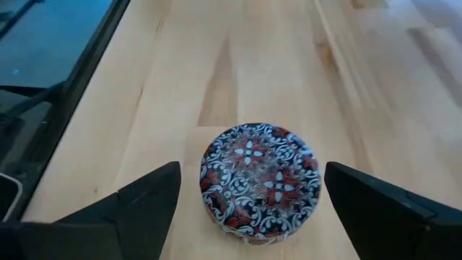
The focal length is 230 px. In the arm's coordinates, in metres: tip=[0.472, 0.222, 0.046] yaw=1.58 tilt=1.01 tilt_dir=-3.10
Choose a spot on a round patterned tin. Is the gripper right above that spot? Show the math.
Round patterned tin: pixel (258, 179)
Going straight down, the gripper lands at: (258, 172)
Error right in the picture ≈ 0.000 m
Error up in the picture ≈ -0.004 m
Picture right, in the arm's axes = (cos(yaw), sin(yaw)) = (cos(1.58), sin(1.58)) = (-0.009, 1.000)
Picture up, in the arm's axes = (-sin(yaw), cos(yaw)) = (-1.000, -0.009)
Move = error right × picture right + error up × picture up = 0.000 × (-0.009, 1.000) + (-0.004) × (-1.000, -0.009) = (0.004, 0.000) m
Goal = tip + move = (0.472, 0.222) + (0.004, 0.000) = (0.476, 0.222) m
Length of the move = √(0.004² + 0.000²) = 0.004 m
Lined up (within 0.02 m)? 0.004 < 0.02, so yes
